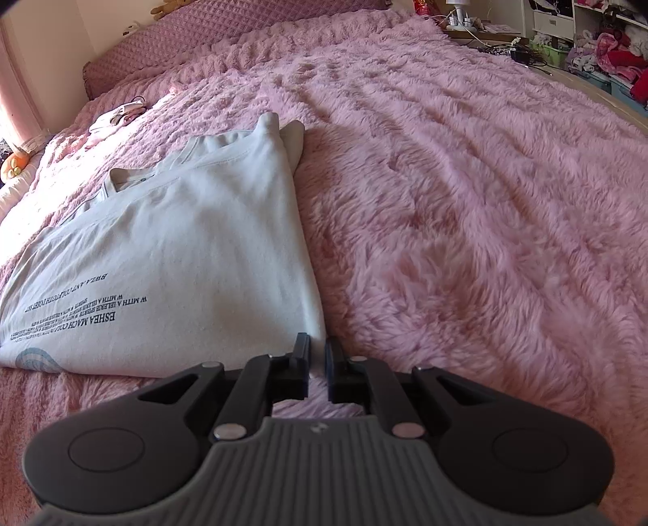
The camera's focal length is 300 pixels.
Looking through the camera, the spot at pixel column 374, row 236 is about 18 centimetres away.
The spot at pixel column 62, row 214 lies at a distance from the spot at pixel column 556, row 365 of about 73 centimetres.
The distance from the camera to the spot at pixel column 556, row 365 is 10 centimetres.
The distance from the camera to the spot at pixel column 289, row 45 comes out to 109 centimetres.
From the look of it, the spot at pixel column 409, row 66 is 49 centimetres from the camera.
